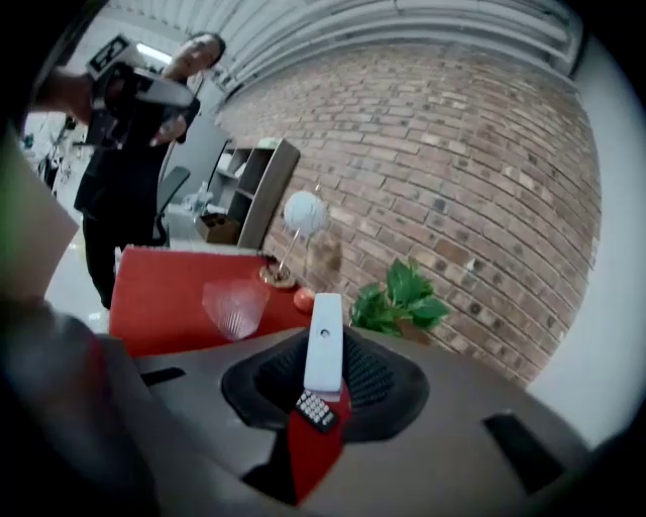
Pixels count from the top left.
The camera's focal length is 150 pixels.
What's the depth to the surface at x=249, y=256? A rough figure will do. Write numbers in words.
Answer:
Sixty-six centimetres.
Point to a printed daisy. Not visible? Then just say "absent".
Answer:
absent
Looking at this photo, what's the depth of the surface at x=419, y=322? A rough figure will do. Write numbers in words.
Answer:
Thirty-one centimetres.
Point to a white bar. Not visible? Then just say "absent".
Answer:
x=325, y=340
